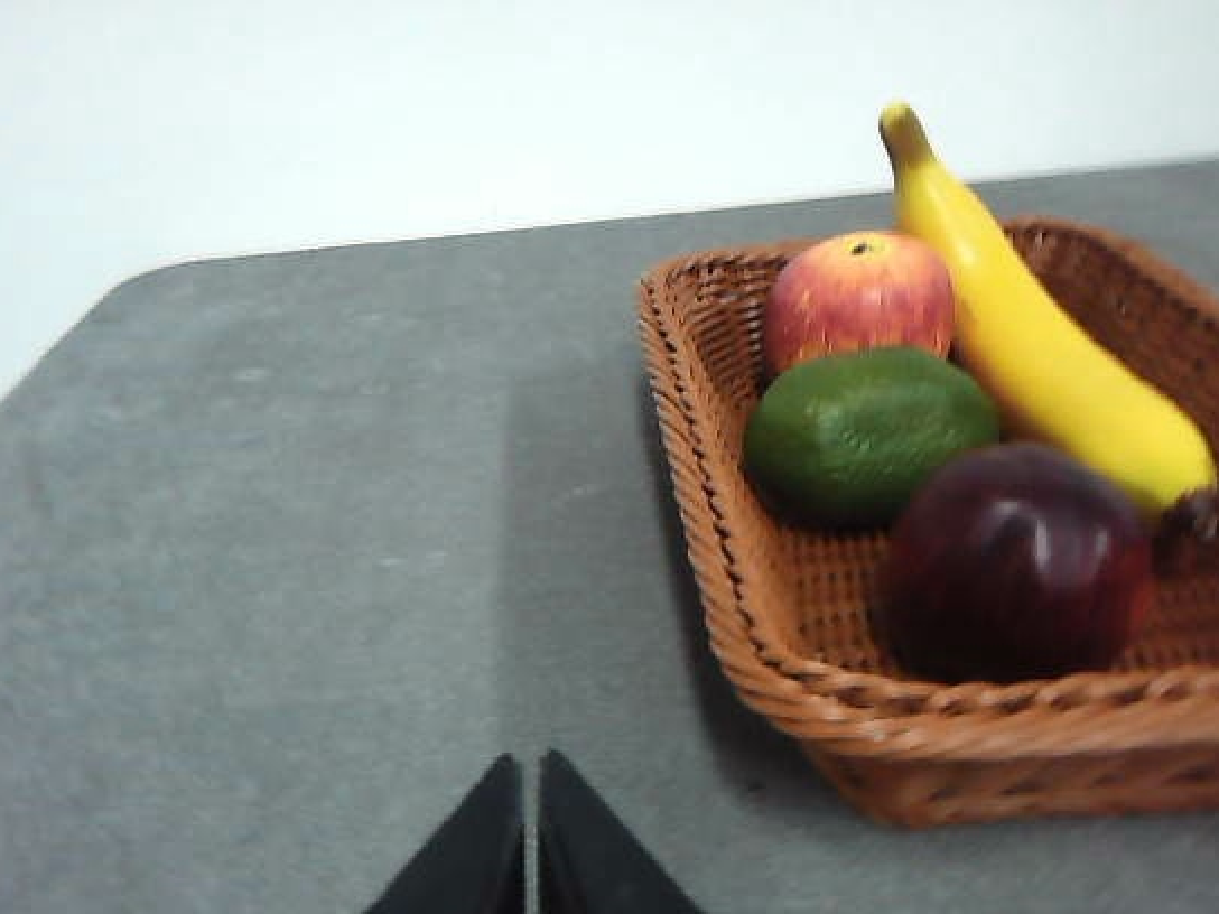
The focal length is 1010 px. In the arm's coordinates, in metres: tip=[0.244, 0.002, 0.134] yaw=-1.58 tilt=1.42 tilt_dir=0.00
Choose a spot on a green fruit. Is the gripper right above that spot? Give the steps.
Green fruit: pixel (868, 433)
Where the gripper would land: below the picture
Error right in the picture ≈ 0.100 m
Error up in the picture ≈ 0.196 m
Picture right, in the arm's axes = (cos(yaw), sin(yaw)) = (cos(-1.58), sin(-1.58)) = (-0.009, -1.000)
Picture up, in the arm's axes = (-sin(yaw), cos(yaw)) = (1.000, -0.009)
Move = error right × picture right + error up × picture up = 0.100 × (-0.009, -1.000) + 0.196 × (1.000, -0.009) = (0.195, -0.102) m
New position = tip + move = (0.244, 0.002) + (0.195, -0.102) = (0.439, -0.100) m
Distance to move = √(0.195² + (-0.102)²) = 0.220 m
Lined up (within 0.02 m)? 0.220 ≥ 0.02, so no
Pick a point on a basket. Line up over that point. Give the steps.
Basket: pixel (964, 751)
Where the gripper would land: below the picture
Error right in the picture ≈ 0.078 m
Error up in the picture ≈ 0.059 m
Picture right, in the arm's axes = (cos(yaw), sin(yaw)) = (cos(-1.58), sin(-1.58)) = (-0.009, -1.000)
Picture up, in the arm's axes = (-sin(yaw), cos(yaw)) = (1.000, -0.009)
Move = error right × picture right + error up × picture up = 0.078 × (-0.009, -1.000) + 0.059 × (1.000, -0.009) = (0.058, -0.079) m
New position = tip + move = (0.244, 0.002) + (0.058, -0.079) = (0.302, -0.077) m
Distance to move = √(0.058² + (-0.079)²) = 0.098 m
Lined up to begin with (within 0.02 m)? 0.098 ≥ 0.02, so no
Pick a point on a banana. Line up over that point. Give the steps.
Banana: pixel (1043, 337)
Where the gripper would land: below the picture
Error right in the picture ≈ 0.176 m
Error up in the picture ≈ 0.252 m
Picture right, in the arm's axes = (cos(yaw), sin(yaw)) = (cos(-1.58), sin(-1.58)) = (-0.009, -1.000)
Picture up, in the arm's axes = (-sin(yaw), cos(yaw)) = (1.000, -0.009)
Move = error right × picture right + error up × picture up = 0.176 × (-0.009, -1.000) + 0.252 × (1.000, -0.009) = (0.250, -0.178) m
New position = tip + move = (0.244, 0.002) + (0.250, -0.178) = (0.494, -0.176) m
Distance to move = √(0.250² + (-0.178)²) = 0.307 m
Lined up to begin with (within 0.02 m)? 0.307 ≥ 0.02, so no
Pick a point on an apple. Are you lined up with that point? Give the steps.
Apple: pixel (857, 299)
Where the gripper would land: below the picture
Error right in the picture ≈ 0.113 m
Error up in the picture ≈ 0.260 m
Picture right, in the arm's axes = (cos(yaw), sin(yaw)) = (cos(-1.58), sin(-1.58)) = (-0.009, -1.000)
Picture up, in the arm's axes = (-sin(yaw), cos(yaw)) = (1.000, -0.009)
Move = error right × picture right + error up × picture up = 0.113 × (-0.009, -1.000) + 0.260 × (1.000, -0.009) = (0.259, -0.115) m
New position = tip + move = (0.244, 0.002) + (0.259, -0.115) = (0.503, -0.113) m
Distance to move = √(0.259² + (-0.115)²) = 0.283 m
Lined up (within 0.02 m)? 0.283 ≥ 0.02, so no
